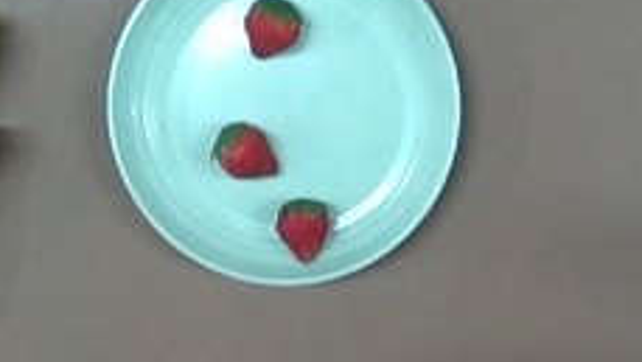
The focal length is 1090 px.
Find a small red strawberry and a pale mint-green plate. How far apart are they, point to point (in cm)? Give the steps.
Small red strawberry: at (304, 225), depth ≈ 61.7 cm
Pale mint-green plate: at (360, 108), depth ≈ 62.8 cm
Offset in the image plane ≈ 7.5 cm
Depth offset = 62.8 - 61.7 = 1.1 cm
Distance = √(offset in the image plane² + depth offset²) = √(7.5² + 1.1²) = 7.6 cm
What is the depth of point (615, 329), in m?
0.652
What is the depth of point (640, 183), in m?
0.638
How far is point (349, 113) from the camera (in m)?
0.629
